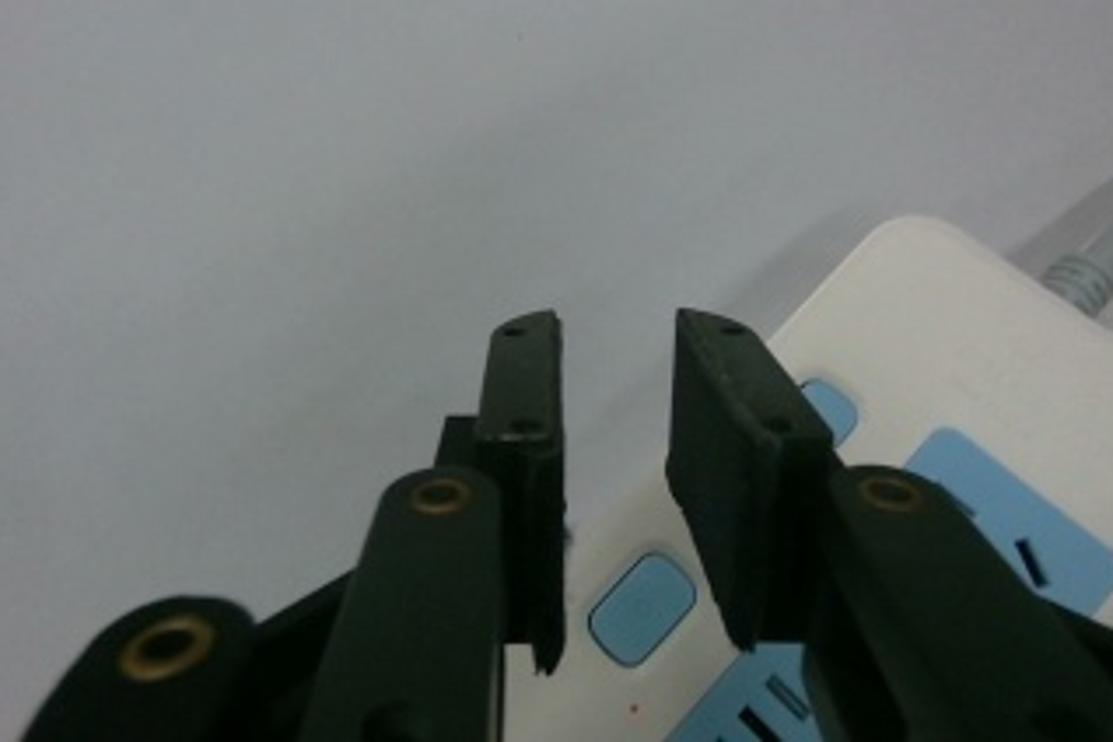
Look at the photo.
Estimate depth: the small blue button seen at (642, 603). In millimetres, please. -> 125
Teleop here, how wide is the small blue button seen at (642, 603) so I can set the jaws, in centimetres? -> 1.2
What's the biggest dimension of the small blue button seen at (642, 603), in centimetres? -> 1.8
